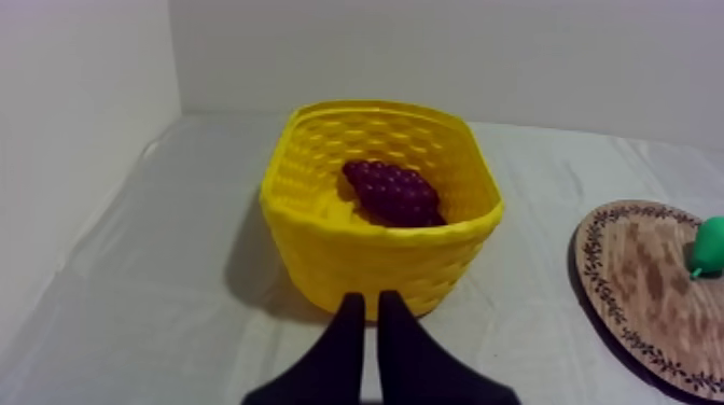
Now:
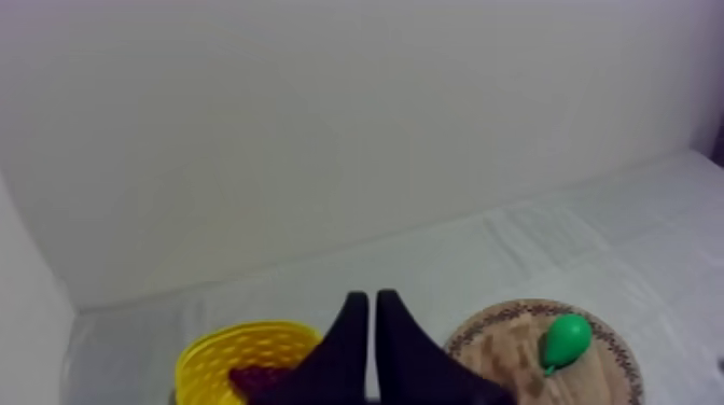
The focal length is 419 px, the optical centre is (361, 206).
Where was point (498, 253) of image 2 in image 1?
[645, 169]
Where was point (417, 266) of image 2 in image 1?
[562, 153]
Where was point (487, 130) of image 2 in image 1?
[651, 46]
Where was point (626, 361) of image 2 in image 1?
out of view
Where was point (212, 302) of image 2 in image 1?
hidden
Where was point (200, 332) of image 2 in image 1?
hidden
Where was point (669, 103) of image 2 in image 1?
out of view
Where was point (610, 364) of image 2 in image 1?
out of view
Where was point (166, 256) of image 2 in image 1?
[303, 70]
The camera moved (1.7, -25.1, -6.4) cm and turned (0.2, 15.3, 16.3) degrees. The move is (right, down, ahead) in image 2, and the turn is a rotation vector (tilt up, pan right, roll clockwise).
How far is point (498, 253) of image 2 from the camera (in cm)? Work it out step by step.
Same point in image 1: (645, 169)
Lens distortion: too large to triangulate
Depth by eye ≈ 73.6 cm
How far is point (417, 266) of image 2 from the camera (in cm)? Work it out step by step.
Same point in image 1: (562, 153)
Lens distortion: too large to triangulate
Depth by eye ≈ 73.3 cm
